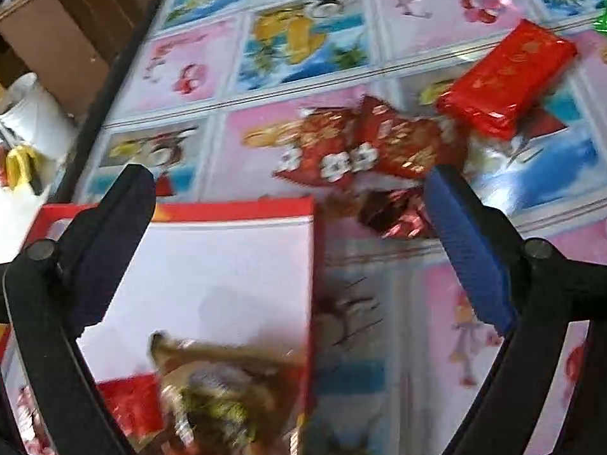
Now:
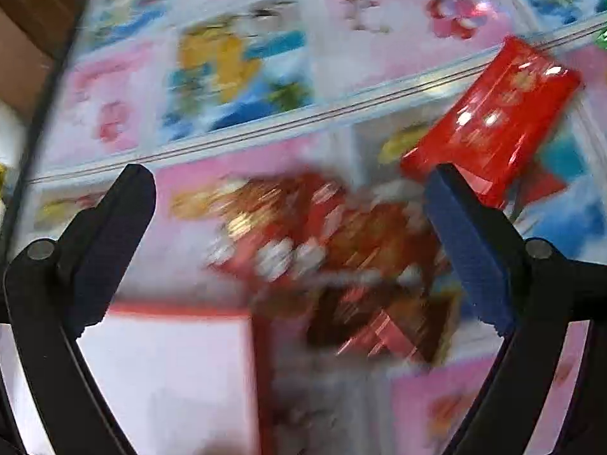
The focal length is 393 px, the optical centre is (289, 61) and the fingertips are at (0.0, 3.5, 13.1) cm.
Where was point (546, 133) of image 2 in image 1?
[549, 87]
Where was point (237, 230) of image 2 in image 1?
[304, 144]
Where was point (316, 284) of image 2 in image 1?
[365, 189]
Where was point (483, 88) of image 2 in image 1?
[499, 53]
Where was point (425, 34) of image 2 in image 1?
[458, 19]
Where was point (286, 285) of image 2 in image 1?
[342, 188]
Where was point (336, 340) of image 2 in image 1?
[380, 231]
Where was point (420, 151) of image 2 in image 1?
[451, 93]
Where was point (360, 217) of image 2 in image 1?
[405, 128]
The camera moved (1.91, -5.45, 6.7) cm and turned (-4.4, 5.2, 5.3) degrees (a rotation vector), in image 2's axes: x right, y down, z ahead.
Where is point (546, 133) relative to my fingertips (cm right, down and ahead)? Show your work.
Match in image 1: (549, 87)
Lens distortion: too large to triangulate
Estimated depth ~ 17.1 cm
Right of the camera ~ 13.4 cm
Down from the camera ~ 3.7 cm
From the fingertips = (right, down, depth) - fingertips = (13.4, 3.7, 17.1) - (0.0, 3.5, 13.1) = (13.4, 0.2, 4.0) cm
Between the fingers? no
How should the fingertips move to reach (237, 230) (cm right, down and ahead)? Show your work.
Match in image 1: (304, 144)
Lens distortion: too large to triangulate
Estimated depth ~ 19.3 cm
Right of the camera ~ -2.8 cm
Down from the camera ~ 8.9 cm
From the fingertips = (right, down, depth) - fingertips = (-2.8, 8.9, 19.3) - (0.0, 3.5, 13.1) = (-2.8, 5.4, 6.2) cm
Between the fingers? no
